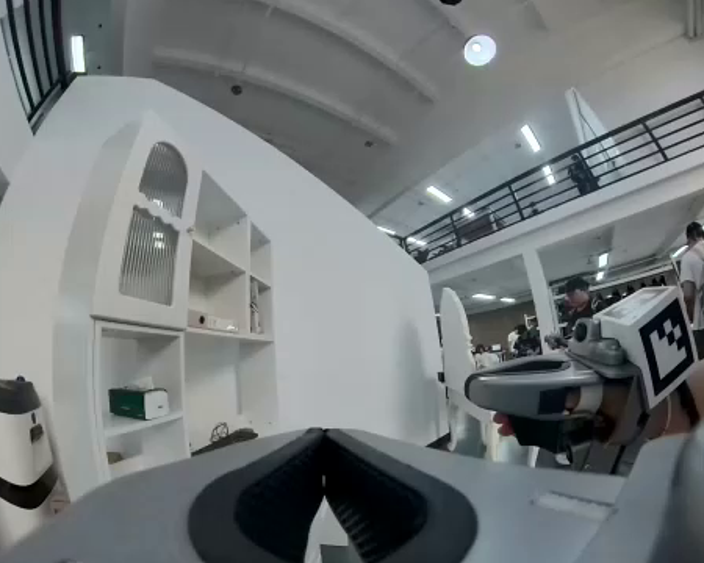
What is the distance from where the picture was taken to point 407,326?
7.520ft

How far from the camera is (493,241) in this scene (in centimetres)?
401.0

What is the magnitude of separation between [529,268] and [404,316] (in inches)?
102.06

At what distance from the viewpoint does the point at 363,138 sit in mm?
5051

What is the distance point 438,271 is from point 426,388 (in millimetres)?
3304

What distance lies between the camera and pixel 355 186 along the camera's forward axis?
6.335m

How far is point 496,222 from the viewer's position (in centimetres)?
412.9

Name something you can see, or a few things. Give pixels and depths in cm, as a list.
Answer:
- tissue box (138, 404): 38.5 cm

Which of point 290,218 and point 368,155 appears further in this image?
point 368,155

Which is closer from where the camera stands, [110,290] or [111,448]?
[110,290]

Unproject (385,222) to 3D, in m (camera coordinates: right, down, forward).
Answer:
(1.070, -1.859, 7.540)

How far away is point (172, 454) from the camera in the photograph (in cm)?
46.9

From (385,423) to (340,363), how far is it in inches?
25.70

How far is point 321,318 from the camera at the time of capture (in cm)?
160.8

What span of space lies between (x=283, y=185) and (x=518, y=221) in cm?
376.5

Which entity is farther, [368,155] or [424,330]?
[368,155]

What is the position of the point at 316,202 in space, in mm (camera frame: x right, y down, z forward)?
(-305, -719, 2101)

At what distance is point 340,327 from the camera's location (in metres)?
1.696
